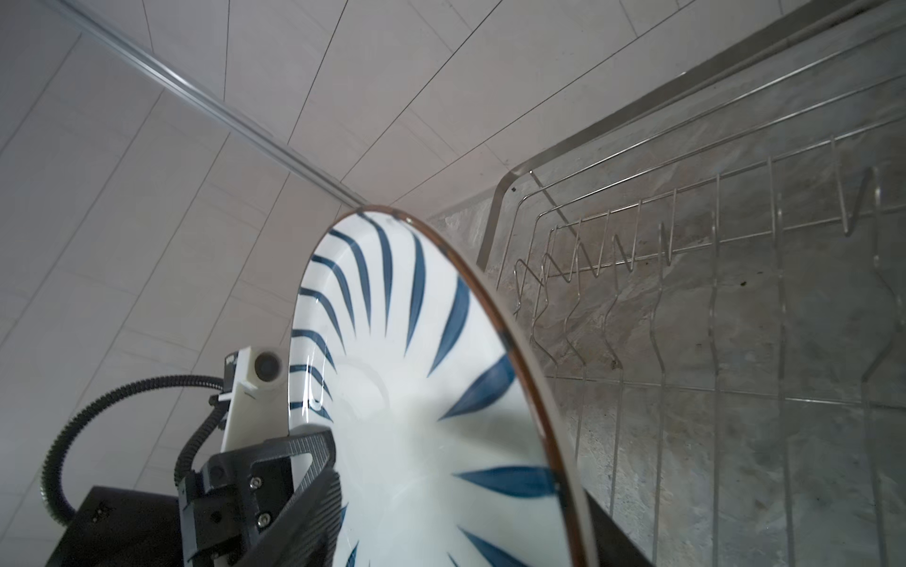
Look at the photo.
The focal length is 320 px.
What advance is still needed to bring the fingertips level with the navy-petal plate at (x=413, y=369)?
1) 0.142 meters
2) 0.038 meters
3) 0.074 meters
=> 2) 0.038 meters
Which way is the navy-petal plate at (x=413, y=369) from the fingertips, left or right, and how far in m?
=> 0.007 meters left
Does pointing the jaws straight at the navy-petal plate at (x=413, y=369) require an upward or a downward shift in the gripper camera image?
1) down
2) up
=> 2) up
